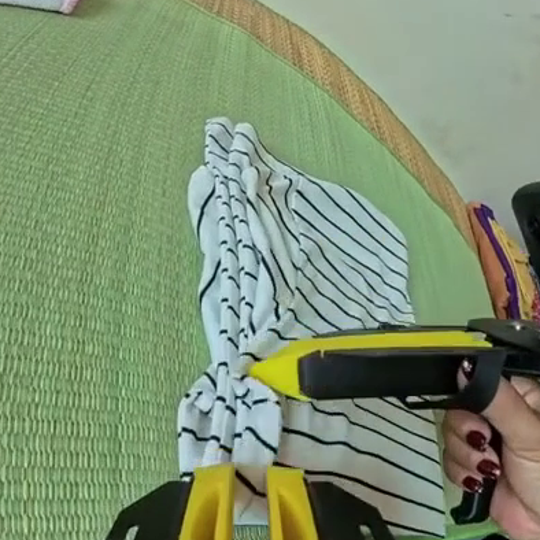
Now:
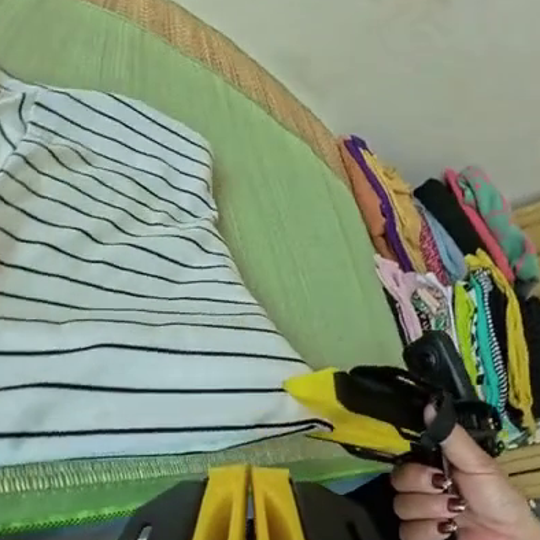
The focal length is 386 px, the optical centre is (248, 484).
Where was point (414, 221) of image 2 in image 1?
[529, 291]
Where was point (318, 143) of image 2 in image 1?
[454, 211]
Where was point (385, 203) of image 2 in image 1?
[510, 276]
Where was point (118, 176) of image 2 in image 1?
[355, 273]
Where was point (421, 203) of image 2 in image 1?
[534, 271]
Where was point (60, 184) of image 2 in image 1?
[328, 281]
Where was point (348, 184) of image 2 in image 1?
[477, 253]
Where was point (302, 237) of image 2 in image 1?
[454, 319]
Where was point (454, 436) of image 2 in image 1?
moved
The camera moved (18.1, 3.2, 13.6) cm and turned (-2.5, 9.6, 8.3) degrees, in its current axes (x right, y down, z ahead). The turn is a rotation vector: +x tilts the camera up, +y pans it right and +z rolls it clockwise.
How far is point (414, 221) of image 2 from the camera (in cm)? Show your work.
In image 1: (529, 291)
Lens distortion: too large to triangulate
Depth by eye ≈ 134.8 cm
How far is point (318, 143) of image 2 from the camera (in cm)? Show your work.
In image 1: (454, 211)
Lens distortion: too large to triangulate
Depth by eye ≈ 104.3 cm
